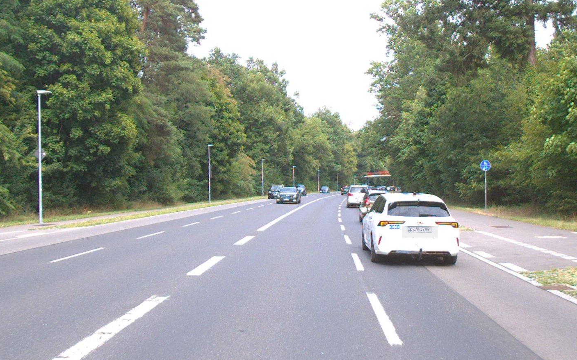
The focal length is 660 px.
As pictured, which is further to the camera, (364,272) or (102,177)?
(102,177)

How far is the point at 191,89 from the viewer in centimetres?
6421

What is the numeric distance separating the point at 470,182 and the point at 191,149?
111 ft

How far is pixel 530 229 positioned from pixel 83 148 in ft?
78.3

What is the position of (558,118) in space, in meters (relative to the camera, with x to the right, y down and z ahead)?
(11.93, -2.58, 29.06)

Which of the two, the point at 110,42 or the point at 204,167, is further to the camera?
the point at 204,167

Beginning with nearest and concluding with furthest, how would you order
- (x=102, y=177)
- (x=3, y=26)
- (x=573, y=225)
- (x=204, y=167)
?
(x=573, y=225), (x=3, y=26), (x=102, y=177), (x=204, y=167)

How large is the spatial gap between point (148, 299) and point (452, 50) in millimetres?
30790

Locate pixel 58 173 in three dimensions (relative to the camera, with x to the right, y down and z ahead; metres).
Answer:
(-12.79, -0.37, 37.07)

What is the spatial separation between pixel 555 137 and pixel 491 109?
24062 millimetres

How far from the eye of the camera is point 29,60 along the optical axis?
34.2 m

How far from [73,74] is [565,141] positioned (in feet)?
88.5

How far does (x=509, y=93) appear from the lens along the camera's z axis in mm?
44907

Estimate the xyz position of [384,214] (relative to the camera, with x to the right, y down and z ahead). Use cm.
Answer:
(195, 66, 1334)

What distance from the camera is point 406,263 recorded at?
45.1 ft

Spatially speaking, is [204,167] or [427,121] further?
[204,167]

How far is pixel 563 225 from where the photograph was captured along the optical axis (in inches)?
974

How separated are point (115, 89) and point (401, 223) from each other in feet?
88.3

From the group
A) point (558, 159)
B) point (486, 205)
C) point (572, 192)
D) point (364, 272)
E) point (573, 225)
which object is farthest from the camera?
point (486, 205)

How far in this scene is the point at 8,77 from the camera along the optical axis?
31.4m

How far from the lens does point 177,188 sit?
188 feet

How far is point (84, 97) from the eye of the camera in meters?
34.9

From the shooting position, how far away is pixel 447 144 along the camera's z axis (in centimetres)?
4937
